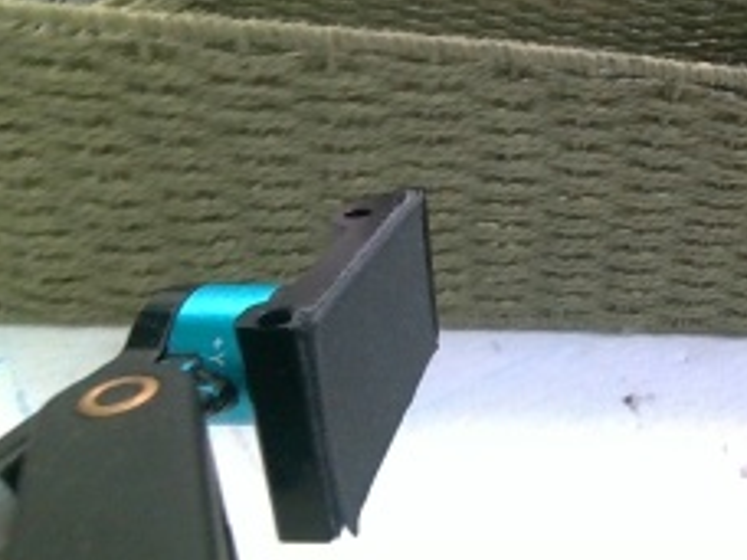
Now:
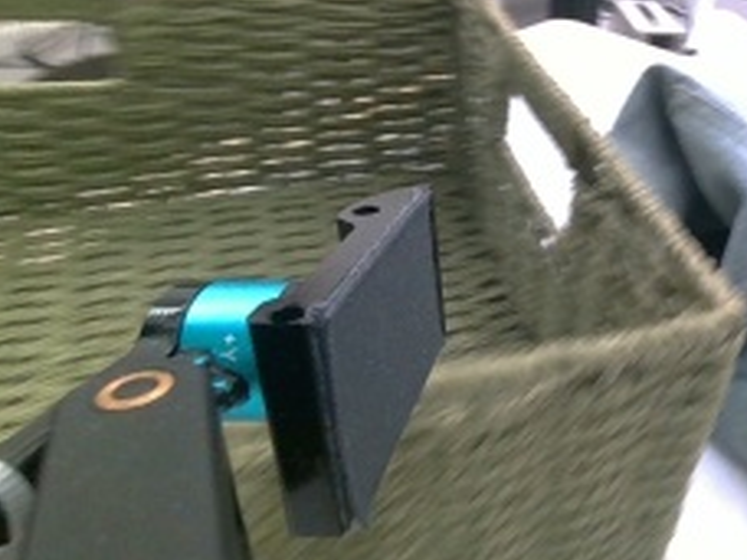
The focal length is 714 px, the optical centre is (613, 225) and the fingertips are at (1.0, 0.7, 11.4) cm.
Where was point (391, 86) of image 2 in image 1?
[721, 25]
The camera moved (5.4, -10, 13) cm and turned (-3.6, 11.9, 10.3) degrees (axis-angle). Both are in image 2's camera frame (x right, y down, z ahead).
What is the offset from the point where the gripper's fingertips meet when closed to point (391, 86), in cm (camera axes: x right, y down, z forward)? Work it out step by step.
In image 1: (721, 25)
Lens distortion: small
With the camera's turn undone = (721, 25) rotated by (3.6, -11.9, -10.3) degrees = (531, -26)
Shift in x = 531 - 391 = 140 px
Pixels from centre = 531 - 613 = -82 px
Depth = (focal length · move right - pixels from centre · move ahead) / shift = (714 · 5.4 - (-82) · 13) / 140 = (3855.6 - (-1066)) / 140 = 4921.6 / 140 = 35.2 cm
Right of the camera = (x - centre x) · depth / focal length = (391 - 613) · 35.2 / 714 = -10.9 cm
Down from the camera = (y - centre y) · depth / focal length = (86 - 225) · 35.2 / 714 = -6.9 cm
Offset = (right, down, depth) - fingertips = (-10.9, -6.9, 35.2) - (1.0, 0.7, 11.4) = (-11.9, -7.6, 23.8) cm
If I closed now, would that point be between the fingertips? no
